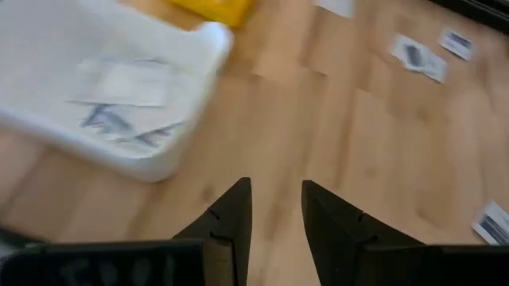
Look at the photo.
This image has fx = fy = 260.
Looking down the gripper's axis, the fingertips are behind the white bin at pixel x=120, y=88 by 157 millimeters.
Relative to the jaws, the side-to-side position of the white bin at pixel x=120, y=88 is 144 millimeters to the left.
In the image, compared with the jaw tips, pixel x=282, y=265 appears lower.
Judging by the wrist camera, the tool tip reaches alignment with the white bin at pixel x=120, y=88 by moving up.
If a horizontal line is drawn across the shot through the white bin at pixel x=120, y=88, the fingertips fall below it.
